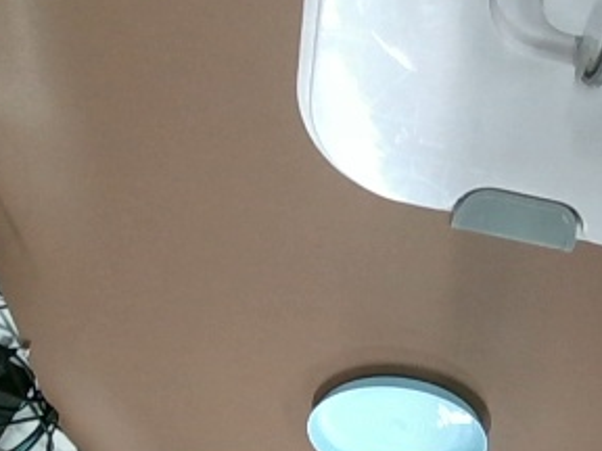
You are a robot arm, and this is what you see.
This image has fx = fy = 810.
- I need to know: is the spot at column 431, row 97 over 0.2m from the camera?
- Yes.
- Would you say the spot at column 264, row 17 or the spot at column 130, row 222 is farther from the camera?
- The spot at column 130, row 222.
- Which lies at the greater depth: the spot at column 161, row 243 or the spot at column 350, row 120?
- The spot at column 161, row 243.
- Tell me the distance from the camera to the spot at column 398, row 370. Answer in m. Round it.
- About 0.74m.
